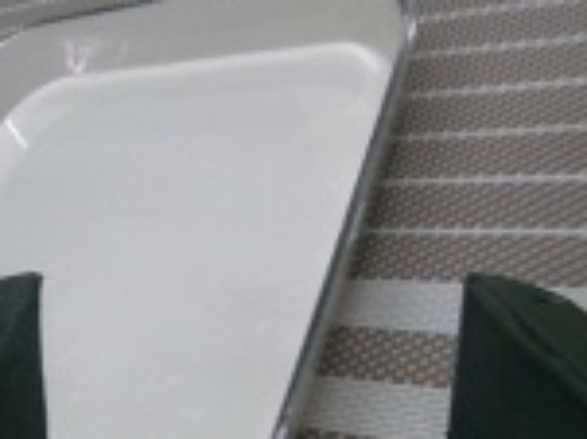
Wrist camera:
Prompt: How long would a straight line from the spot at pixel column 200, row 5 to the spot at pixel column 126, row 102 be? In cm, please.
Response: around 3.5 cm

Prompt: Could you figure out which of the spot at pixel column 472, row 374 and the spot at pixel column 192, row 371 is farther away?
Response: the spot at pixel column 192, row 371

Prompt: Work out whether the spot at pixel column 126, row 102 or the spot at pixel column 301, row 219 is the more distant one.
Response: the spot at pixel column 126, row 102

Prompt: Estimate the distance between the camera and the spot at pixel column 200, row 5. In cm, please.
Response: around 23.9 cm

Prompt: Need the farther of the spot at pixel column 285, row 215 and the spot at pixel column 71, row 67 from the camera.
Response: the spot at pixel column 71, row 67

Prompt: How far is the spot at pixel column 71, row 67 away from the spot at pixel column 472, row 374? In cm, please.
Response: around 20.4 cm

